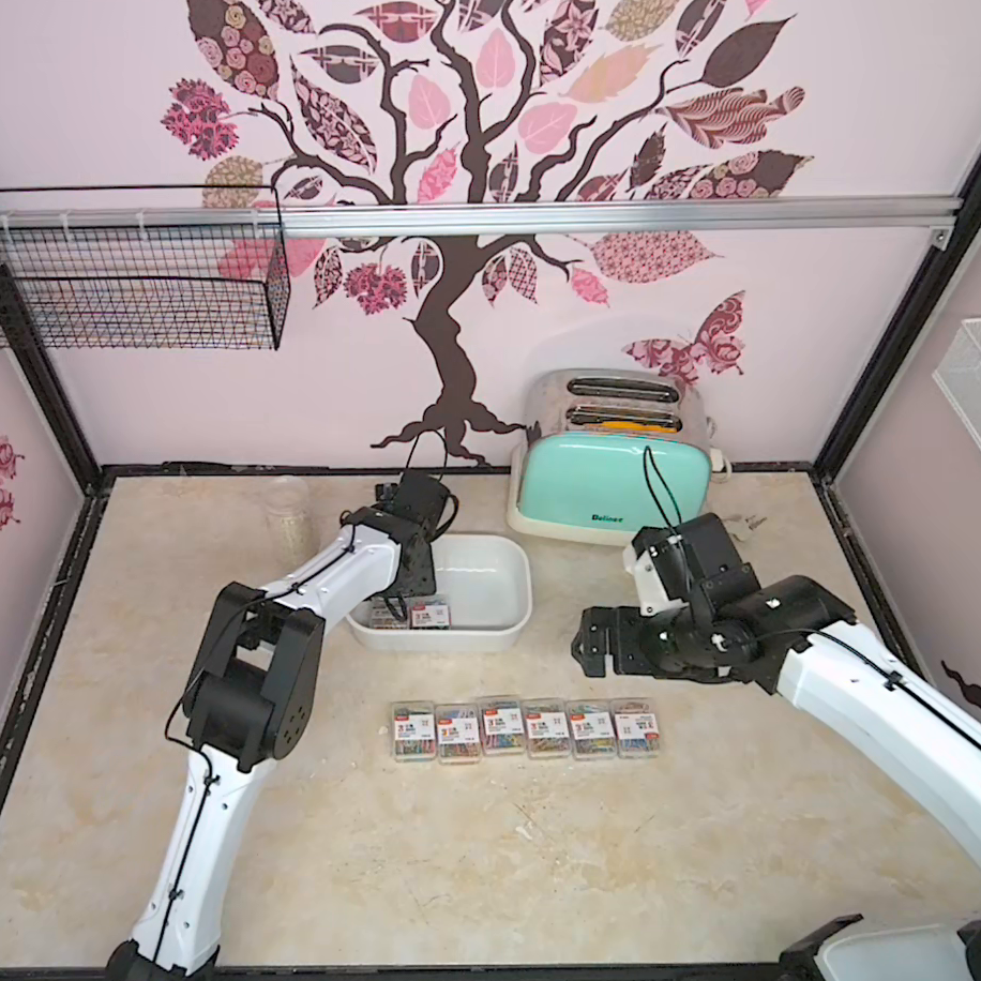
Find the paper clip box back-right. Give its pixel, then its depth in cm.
(548, 722), 93.2 cm
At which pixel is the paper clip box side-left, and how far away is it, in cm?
(459, 725), 93.0 cm
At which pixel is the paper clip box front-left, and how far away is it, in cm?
(413, 724), 93.0 cm
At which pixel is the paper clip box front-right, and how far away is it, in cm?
(637, 735), 92.8 cm
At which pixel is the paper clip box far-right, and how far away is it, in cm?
(501, 720), 93.5 cm
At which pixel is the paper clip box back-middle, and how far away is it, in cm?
(593, 721), 93.2 cm
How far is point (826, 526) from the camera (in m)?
1.168
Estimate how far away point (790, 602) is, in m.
0.575
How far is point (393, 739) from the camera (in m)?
0.930
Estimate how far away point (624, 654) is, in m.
0.725
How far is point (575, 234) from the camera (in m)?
0.986
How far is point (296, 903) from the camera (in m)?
0.842
